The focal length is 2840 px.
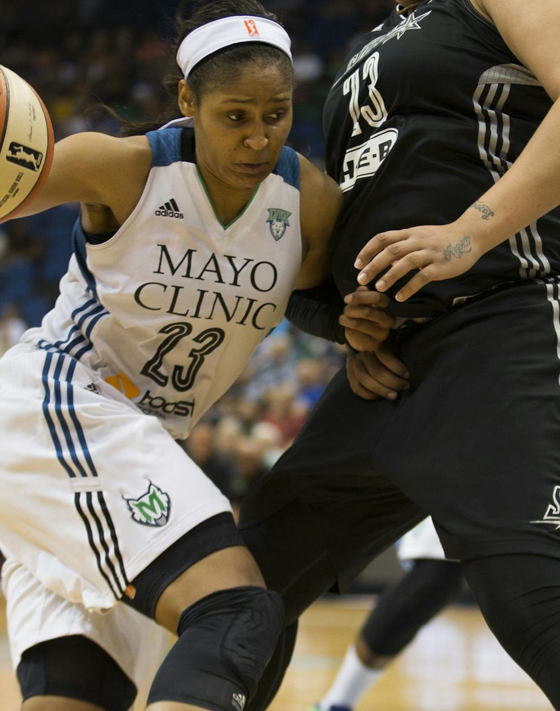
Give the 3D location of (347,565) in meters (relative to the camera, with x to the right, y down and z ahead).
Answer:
(0.14, 0.44, 5.91)

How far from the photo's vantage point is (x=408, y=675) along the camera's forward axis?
48.6 feet

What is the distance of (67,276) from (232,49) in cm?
77

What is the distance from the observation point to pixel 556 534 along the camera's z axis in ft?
15.8

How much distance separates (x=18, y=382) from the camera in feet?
17.8

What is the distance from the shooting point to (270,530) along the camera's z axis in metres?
5.84

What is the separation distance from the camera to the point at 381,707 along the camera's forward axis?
40.4 ft

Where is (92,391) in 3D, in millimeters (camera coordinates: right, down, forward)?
(-359, 70, 5462)

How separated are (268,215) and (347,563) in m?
0.81

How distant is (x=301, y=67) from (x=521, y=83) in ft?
107

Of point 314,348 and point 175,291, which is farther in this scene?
point 314,348

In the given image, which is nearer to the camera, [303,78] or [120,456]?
[120,456]

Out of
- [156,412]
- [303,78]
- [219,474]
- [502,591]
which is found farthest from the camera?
[303,78]

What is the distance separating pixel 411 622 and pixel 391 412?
145 inches

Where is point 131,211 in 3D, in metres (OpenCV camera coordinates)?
(-0.28, -0.27, 5.35)

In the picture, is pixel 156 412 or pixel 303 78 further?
pixel 303 78

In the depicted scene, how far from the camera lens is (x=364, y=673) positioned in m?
8.98

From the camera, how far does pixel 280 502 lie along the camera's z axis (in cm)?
587

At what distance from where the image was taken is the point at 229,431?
26.3 meters

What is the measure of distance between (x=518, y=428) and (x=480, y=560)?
0.79 ft

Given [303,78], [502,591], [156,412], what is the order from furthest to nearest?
[303,78]
[156,412]
[502,591]

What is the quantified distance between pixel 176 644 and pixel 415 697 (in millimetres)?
8257

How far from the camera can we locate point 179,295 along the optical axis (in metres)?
5.41
